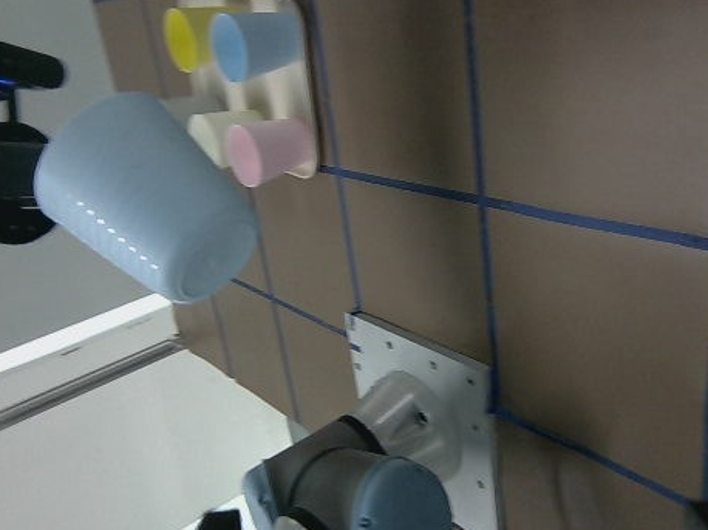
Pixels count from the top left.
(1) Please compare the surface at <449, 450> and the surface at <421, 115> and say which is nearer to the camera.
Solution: That's the surface at <421, 115>.
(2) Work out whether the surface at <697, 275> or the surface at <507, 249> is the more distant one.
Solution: Looks like the surface at <507, 249>.
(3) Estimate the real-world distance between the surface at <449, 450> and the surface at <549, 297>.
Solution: Just about 11.0 inches.
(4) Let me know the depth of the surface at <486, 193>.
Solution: Looks like 26.8 inches.
